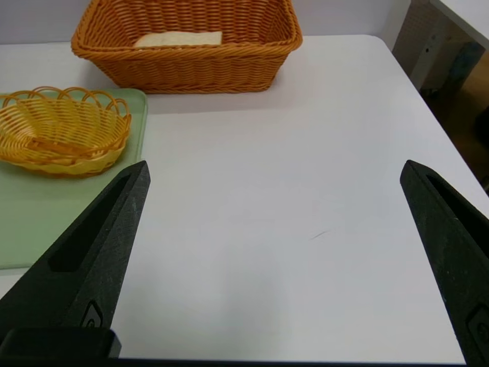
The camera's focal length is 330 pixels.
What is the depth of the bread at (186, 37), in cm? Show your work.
Actual span ≈ 13.0 cm
Edge pixels: (138, 39), (221, 37)
Apparent span = √((221 − 138)² + (39 − 37)²) = 83 px
Depth = focal length × actual span / apparent span = 330 × 13.0 / 83 = 51.7 cm
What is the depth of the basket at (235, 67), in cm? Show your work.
Actual span ≈ 27.9 cm
Edge pixels: (71, 46), (298, 46)
Apparent span = 298 − 71 = 227 px
Depth = focal length × actual span / apparent span = 330 × 27.9 / 227 = 40.6 cm
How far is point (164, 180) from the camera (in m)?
0.382
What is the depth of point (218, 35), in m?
0.524
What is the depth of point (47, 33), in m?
0.566
